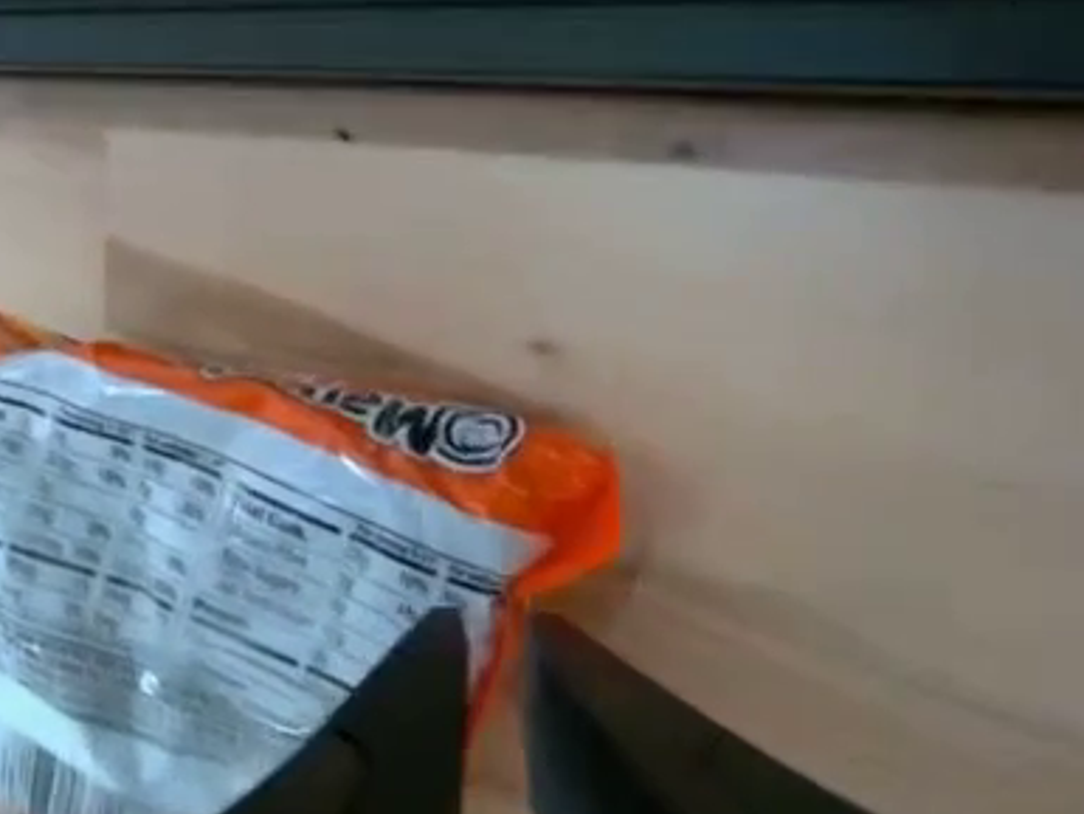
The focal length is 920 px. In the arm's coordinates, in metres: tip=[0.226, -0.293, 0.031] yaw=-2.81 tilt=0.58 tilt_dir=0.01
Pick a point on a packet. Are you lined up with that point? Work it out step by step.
Packet: pixel (190, 530)
Where the gripper would land: (612, 578)
Offset right in the image ≈ -0.051 m
Offset up in the image ≈ 0.008 m
Image right, in the arm's axes = (cos(yaw), sin(yaw)) = (cos(-2.81), sin(-2.81)) = (-0.946, -0.326)
Image up, in the arm's axes = (-sin(yaw), cos(yaw)) = (0.326, -0.946)
Move = offset right × image right + offset up × image up = -0.051 × (-0.946, -0.326) + 0.008 × (0.326, -0.946) = (0.051, 0.009) m
Target = tip + move = (0.226, -0.293) + (0.051, 0.009) = (0.277, -0.284) m
Length of the move = √(0.051² + 0.009²) = 0.052 m
Lined up (within 0.02 m)? 0.052 ≥ 0.02, so no
